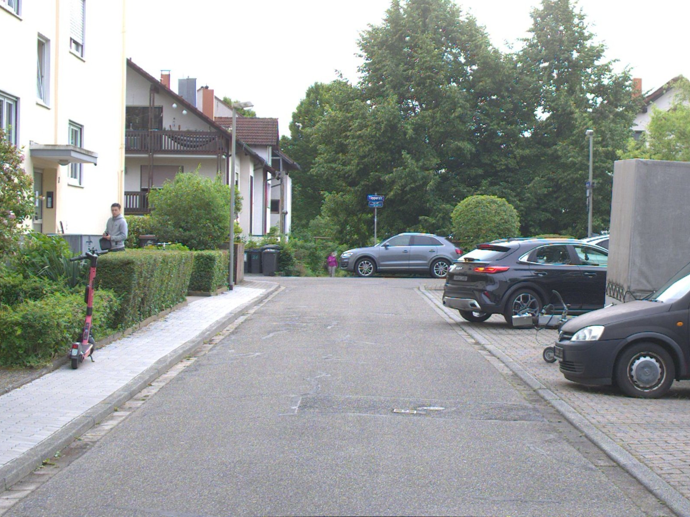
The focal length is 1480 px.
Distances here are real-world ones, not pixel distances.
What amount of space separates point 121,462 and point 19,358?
5.35 meters

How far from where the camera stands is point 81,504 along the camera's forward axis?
27.5 feet

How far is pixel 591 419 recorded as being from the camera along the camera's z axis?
12444mm

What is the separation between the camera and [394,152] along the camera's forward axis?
53.9 meters

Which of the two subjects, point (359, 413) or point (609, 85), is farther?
point (609, 85)

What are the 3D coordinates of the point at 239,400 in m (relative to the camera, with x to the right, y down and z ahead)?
(-0.96, 1.29, 13.51)

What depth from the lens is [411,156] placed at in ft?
179

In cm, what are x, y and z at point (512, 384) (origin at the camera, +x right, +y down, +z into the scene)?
(173, 129, 1522)

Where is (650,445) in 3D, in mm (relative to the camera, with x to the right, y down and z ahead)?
(2255, 1371, 10863)

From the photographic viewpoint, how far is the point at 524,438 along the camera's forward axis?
1119cm

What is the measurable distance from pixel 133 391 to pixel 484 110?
4246 centimetres

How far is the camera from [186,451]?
1038cm

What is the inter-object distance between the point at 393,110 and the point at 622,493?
146ft

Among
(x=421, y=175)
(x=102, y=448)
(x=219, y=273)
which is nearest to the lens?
(x=102, y=448)

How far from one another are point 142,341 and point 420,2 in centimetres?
3881

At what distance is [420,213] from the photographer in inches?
2230

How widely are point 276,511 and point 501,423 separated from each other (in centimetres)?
447

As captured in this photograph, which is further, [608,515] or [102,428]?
[102,428]

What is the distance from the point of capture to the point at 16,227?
18.0m

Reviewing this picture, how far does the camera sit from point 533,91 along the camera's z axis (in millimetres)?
55288

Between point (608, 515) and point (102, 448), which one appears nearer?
point (608, 515)

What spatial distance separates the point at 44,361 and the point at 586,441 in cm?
606

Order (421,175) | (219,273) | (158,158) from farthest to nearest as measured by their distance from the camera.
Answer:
(158,158) → (421,175) → (219,273)
